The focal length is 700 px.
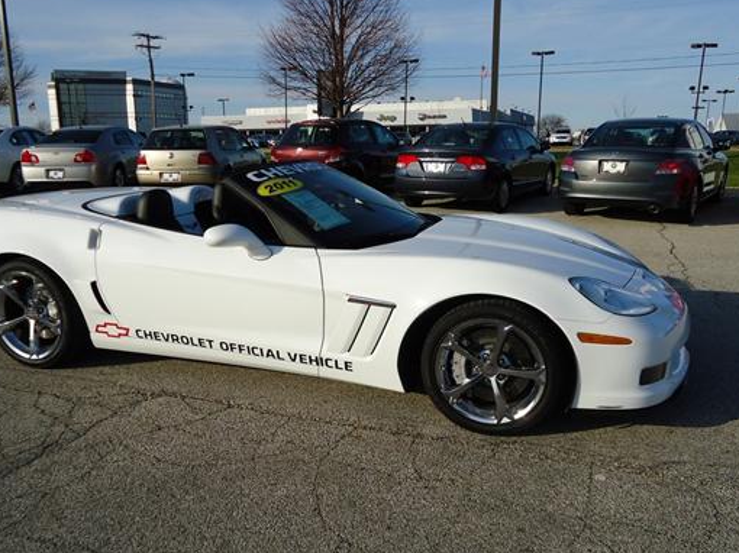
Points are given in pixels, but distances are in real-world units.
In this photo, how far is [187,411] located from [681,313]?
246 centimetres

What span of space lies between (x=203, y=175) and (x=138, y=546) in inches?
444

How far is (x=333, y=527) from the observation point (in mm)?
2474

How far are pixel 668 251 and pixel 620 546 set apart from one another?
597 cm

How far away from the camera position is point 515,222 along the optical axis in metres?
4.38

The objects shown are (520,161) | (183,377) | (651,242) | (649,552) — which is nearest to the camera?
(649,552)

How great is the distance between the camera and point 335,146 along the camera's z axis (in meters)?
12.9

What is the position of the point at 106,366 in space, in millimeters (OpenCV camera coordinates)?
(-1580, 543, 4095)

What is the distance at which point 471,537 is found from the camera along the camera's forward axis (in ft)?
7.93

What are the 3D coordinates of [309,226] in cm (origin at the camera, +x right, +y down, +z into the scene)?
(-31, -26, 360)

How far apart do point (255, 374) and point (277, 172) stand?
116cm

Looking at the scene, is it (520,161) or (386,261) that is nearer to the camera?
(386,261)

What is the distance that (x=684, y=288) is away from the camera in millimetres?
5916

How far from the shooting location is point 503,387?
3.19 metres

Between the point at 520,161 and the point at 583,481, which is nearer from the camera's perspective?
the point at 583,481

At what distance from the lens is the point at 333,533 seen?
2.44m

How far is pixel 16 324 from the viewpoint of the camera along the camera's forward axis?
413cm

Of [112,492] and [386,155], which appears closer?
[112,492]

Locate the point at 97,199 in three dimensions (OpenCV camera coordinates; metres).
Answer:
(-1.72, -0.49, 4.36)

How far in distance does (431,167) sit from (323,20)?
16336mm

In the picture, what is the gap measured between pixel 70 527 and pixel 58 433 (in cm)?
87

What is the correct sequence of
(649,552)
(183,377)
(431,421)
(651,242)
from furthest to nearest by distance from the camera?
1. (651,242)
2. (183,377)
3. (431,421)
4. (649,552)

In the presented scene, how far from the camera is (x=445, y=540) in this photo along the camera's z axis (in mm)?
2400
